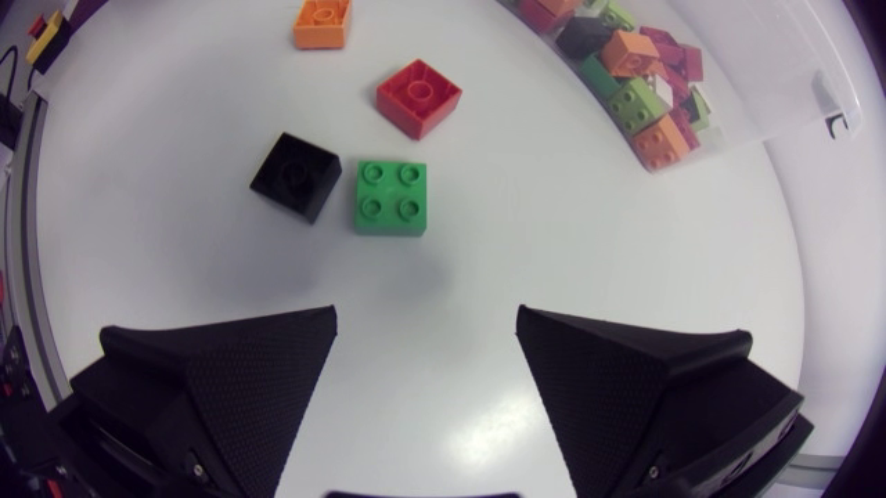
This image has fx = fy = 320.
proximity winner the orange brick at (320, 21) vs the black brick at (294, 176) - The black brick.
estimated depth of the green brick at (391, 195) - 0.14 m.
the black brick at (294, 176) to the red brick at (418, 97) straight line - 0.08 m.
width (the green brick at (391, 195)) - 0.03 m.
the red brick at (418, 97) z-depth - 0.16 m.
the green brick at (391, 195) to the orange brick at (320, 21) dist - 0.12 m.
